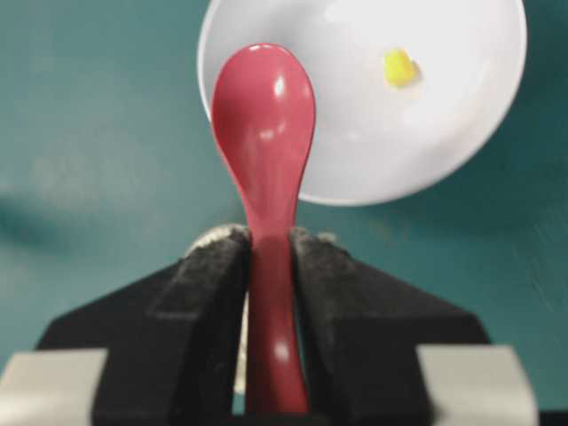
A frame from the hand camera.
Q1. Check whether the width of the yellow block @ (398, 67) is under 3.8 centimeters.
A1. yep

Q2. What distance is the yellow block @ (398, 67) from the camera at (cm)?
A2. 30.3 centimeters

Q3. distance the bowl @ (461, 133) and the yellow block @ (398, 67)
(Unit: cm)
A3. 5.4 centimeters

